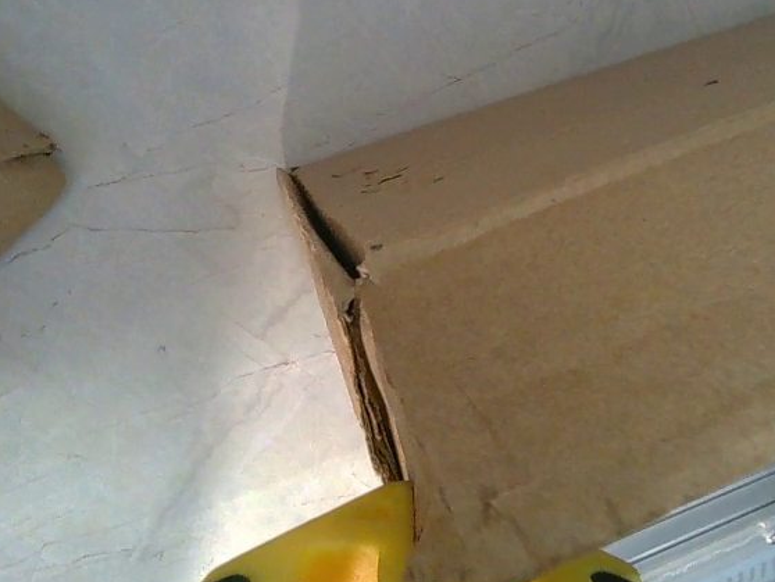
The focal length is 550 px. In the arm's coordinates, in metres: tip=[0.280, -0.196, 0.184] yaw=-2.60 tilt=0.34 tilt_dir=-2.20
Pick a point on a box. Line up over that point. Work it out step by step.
Box: pixel (592, 279)
Where the gripper would land: (299, 275)
Error right in the image: about 0.042 m
Error up in the image: about 0.033 m
Image right, in the arm's axes = (cos(yaw), sin(yaw)) = (cos(-2.60), sin(-2.60)) = (-0.857, -0.516)
Image up, in the arm's axes = (-sin(yaw), cos(yaw)) = (0.516, -0.857)
Move = error right * image right + error up * image up = 0.042 * (-0.857, -0.516) + 0.033 * (0.516, -0.857) = (-0.019, -0.050) m
New position = tip + move = (0.280, -0.196) + (-0.019, -0.050) = (0.261, -0.246) m
Length of the move = sqrt((-0.019)^2 + (-0.050)^2) = 0.053 m
Lined up already (within 0.02 m)? 0.053 >= 0.02, so no
